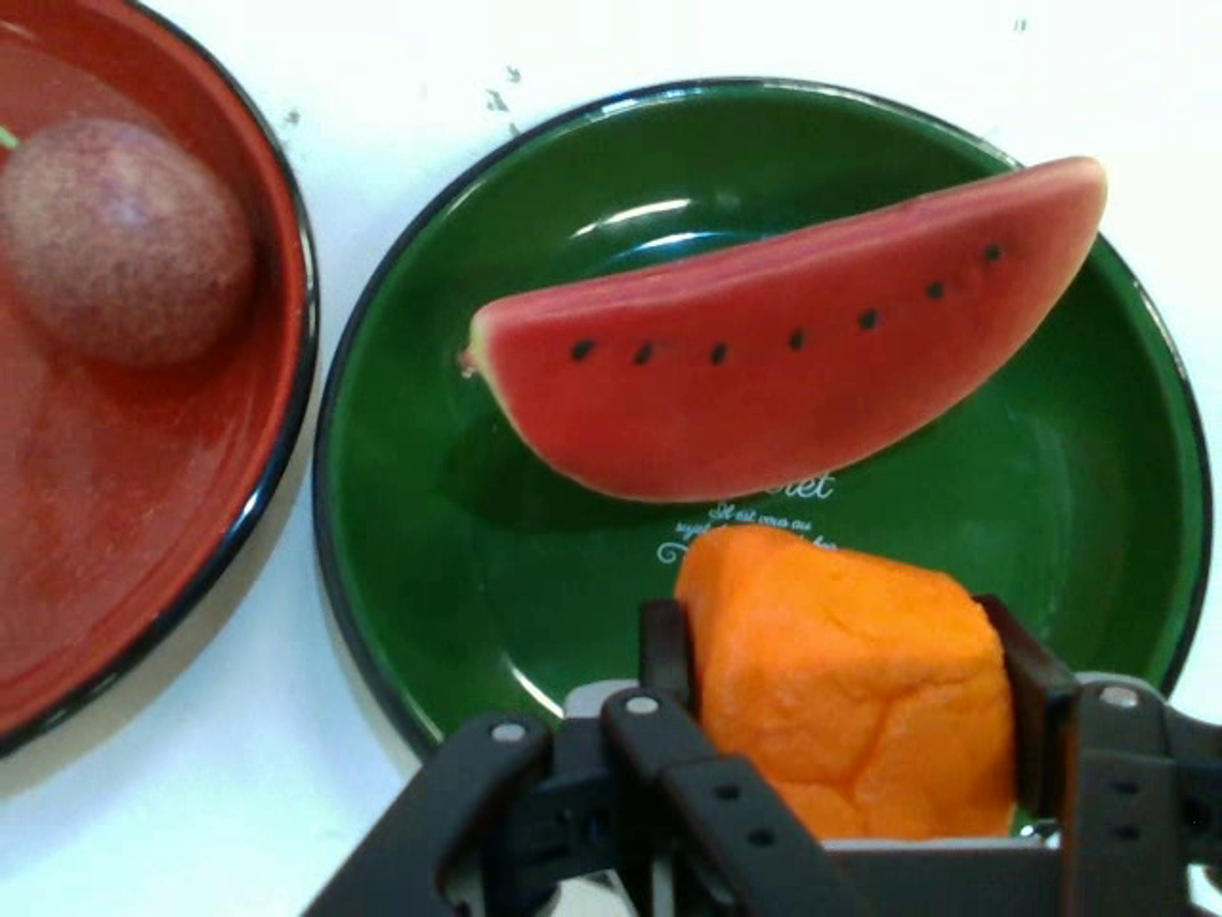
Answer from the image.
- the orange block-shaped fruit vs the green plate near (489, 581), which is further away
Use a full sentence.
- Between the orange block-shaped fruit and the green plate near (489, 581), the one lying at greater depth is the green plate.
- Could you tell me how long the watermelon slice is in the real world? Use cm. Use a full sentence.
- The physical length of the watermelon slice comes to roughly 13.9 centimetres.
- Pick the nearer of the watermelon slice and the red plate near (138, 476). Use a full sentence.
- In the comparison between the watermelon slice and the red plate near (138, 476), the closer to the camera is the watermelon slice.
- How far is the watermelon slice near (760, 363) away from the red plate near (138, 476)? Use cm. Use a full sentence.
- Going straight from the watermelon slice near (760, 363) to the red plate near (138, 476) covers 17.4 centimetres.
